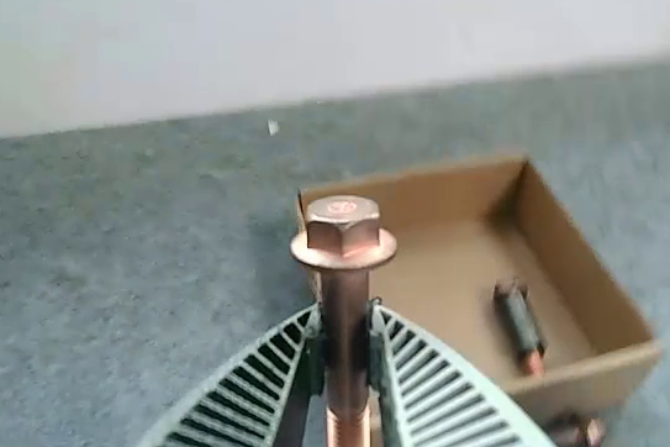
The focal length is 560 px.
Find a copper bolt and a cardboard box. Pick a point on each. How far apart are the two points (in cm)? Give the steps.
Copper bolt: at (344, 242), depth ≈ 11.1 cm
Cardboard box: at (473, 224), depth ≈ 39.1 cm
Gap in the image plane ≈ 8.5 cm
Depth gap = 39.1 − 11.1 = 28.0 cm
Distance = √(gap in the image plane² + depth gap²) = √(8.5² + 28.0²) = 29.3 cm
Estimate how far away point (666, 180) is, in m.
0.426
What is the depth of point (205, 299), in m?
0.346
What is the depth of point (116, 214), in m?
0.394
